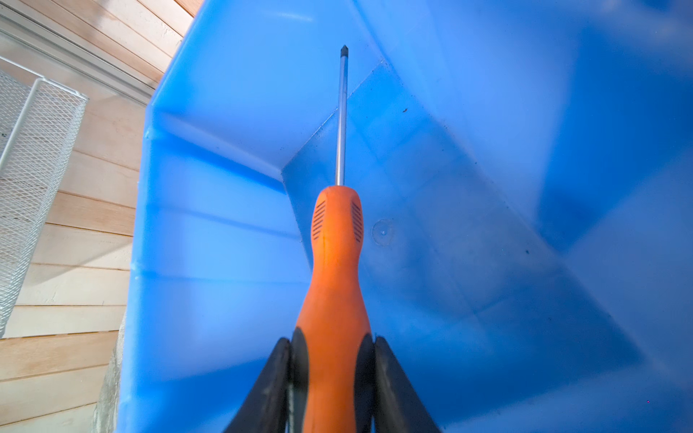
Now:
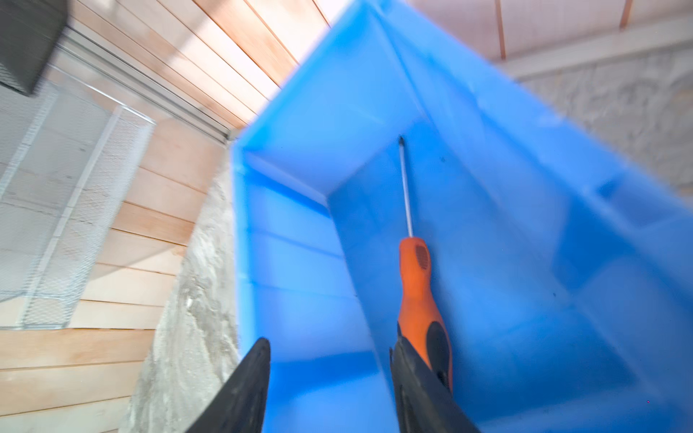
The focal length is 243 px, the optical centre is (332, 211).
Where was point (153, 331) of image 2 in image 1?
[117, 333]
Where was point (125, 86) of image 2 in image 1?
[52, 58]
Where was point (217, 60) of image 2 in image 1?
[150, 18]
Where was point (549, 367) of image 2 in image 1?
[530, 351]
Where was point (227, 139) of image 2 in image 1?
hidden
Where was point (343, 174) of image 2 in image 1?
[296, 141]
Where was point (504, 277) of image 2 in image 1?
[476, 244]
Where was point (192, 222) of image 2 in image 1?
hidden
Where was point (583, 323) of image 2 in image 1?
[571, 294]
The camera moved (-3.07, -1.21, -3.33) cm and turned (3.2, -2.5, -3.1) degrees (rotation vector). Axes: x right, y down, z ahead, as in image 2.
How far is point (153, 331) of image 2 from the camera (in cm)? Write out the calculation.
Match in image 1: (117, 333)
Lens distortion: small, but non-square pixels can throw off triangulation
Depth by eye ≈ 54.5 cm
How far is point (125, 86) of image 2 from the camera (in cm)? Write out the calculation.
Match in image 1: (52, 58)
Lens distortion: small, but non-square pixels can throw off triangulation
Depth by eye ≈ 44.4 cm
